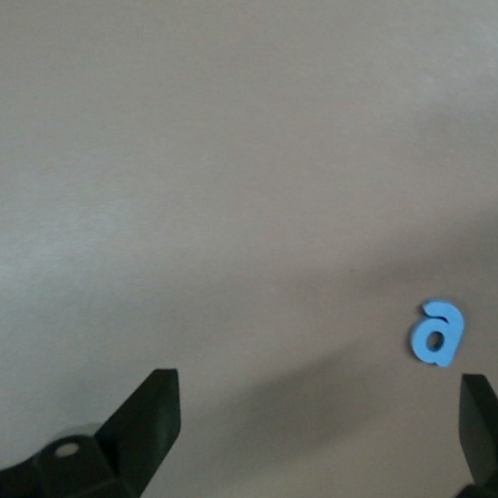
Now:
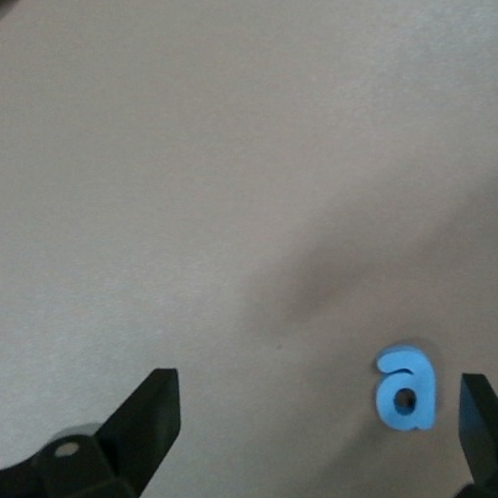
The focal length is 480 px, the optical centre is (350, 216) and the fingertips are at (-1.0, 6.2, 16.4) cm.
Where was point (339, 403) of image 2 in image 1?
[382, 328]
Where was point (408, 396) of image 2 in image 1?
[438, 338]
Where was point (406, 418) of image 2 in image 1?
[432, 354]
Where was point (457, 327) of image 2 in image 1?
[489, 300]
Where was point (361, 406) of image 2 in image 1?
[398, 336]
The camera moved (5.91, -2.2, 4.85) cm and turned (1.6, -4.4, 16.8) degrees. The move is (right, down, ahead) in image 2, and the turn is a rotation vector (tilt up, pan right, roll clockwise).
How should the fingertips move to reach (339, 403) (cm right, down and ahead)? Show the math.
In image 1: (382, 328)
Lens distortion: small
Without the rotation = (382, 328) rotated by (-1.6, 4.4, -16.8) degrees = (453, 324)
Shift in x = 453 - 339 = 114 px
Pixels from centre = 453 - 350 = 103 px
Depth = (focal length × move right - pixels from centre × move ahead) / shift = (480 × 5.91 - 103 × 4.85) / 114 = (2836.8 - 499.55) / 114 = 2337.25 / 114 = 20.5 cm
Right of the camera = (x - centre x) × depth / focal length = (339 - 350) × 20.5 / 480 = -0.5 cm
Down from the camera = (y - centre y) × depth / focal length = (403 - 216) × 20.5 / 480 = 8.0 cm
From the fingertips = (right, down, depth) - fingertips = (-0.5, 8.0, 20.5) - (-1.0, 6.2, 16.4) = (0.5, 1.8, 4.1) cm
Is that point where the fingertips would close? no
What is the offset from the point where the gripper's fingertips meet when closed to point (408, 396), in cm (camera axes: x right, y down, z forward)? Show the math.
In image 1: (438, 338)
Lens distortion: small
Without the rotation = (438, 338) rotated by (-1.6, 4.4, -16.8) degrees = (512, 318)
Shift in x = 512 - 408 = 104 px
Pixels from centre = 512 - 350 = 162 px
Depth = (focal length × move right - pixels from centre × move ahead) / shift = (480 × 5.91 - 162 × 4.85) / 104 = (2836.8 - 785.7) / 104 = 2051.1 / 104 = 19.7 cm
Right of the camera = (x - centre x) × depth / focal length = (408 - 350) × 19.7 / 480 = 2.4 cm
Down from the camera = (y - centre y) × depth / focal length = (396 - 216) × 19.7 / 480 = 7.4 cm
From the fingertips = (right, down, depth) - fingertips = (2.4, 7.4, 19.7) - (-1.0, 6.2, 16.4) = (3.4, 1.2, 3.3) cm
Is that point where the fingertips would close? no
